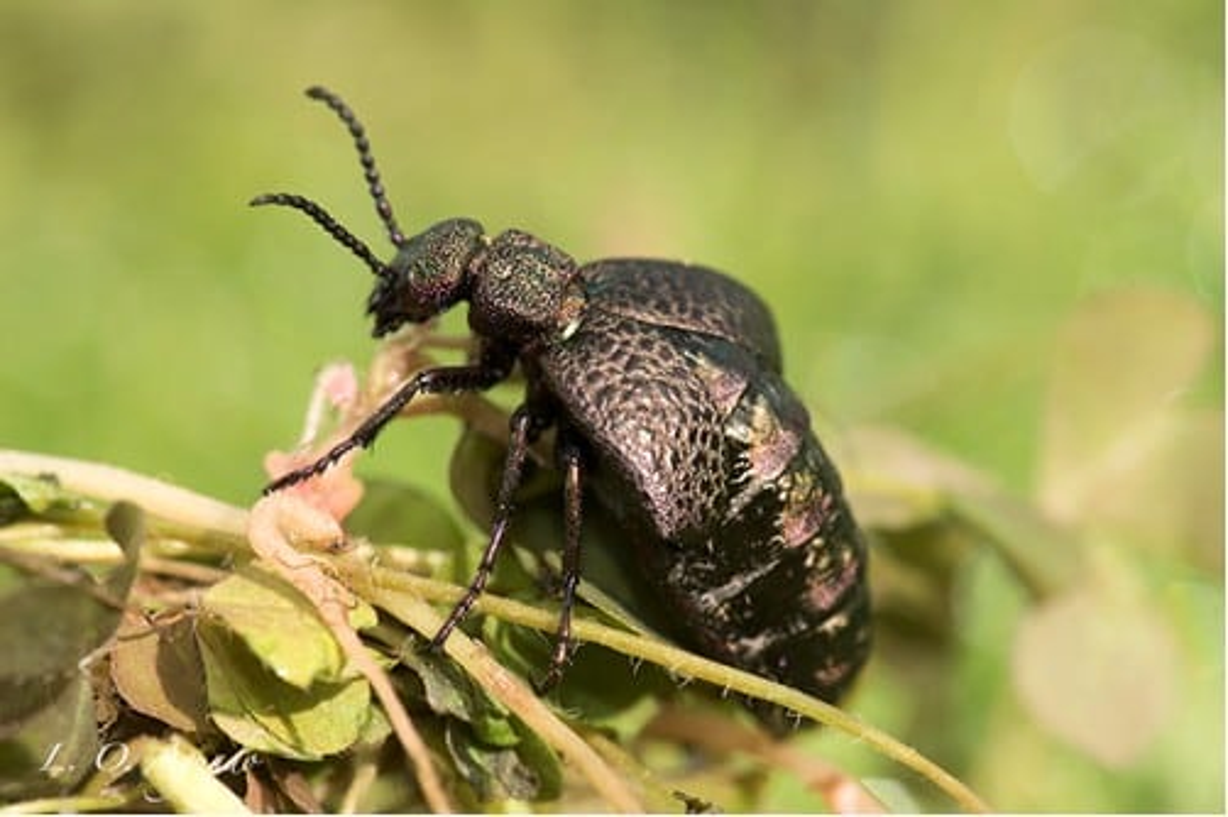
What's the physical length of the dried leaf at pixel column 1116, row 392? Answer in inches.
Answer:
0.5in
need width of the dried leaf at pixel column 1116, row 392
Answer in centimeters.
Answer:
0.7cm
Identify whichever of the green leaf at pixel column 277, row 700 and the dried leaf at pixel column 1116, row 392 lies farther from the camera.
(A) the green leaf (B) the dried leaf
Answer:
B
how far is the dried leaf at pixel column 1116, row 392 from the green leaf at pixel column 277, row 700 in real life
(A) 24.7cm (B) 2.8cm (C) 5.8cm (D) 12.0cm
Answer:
C
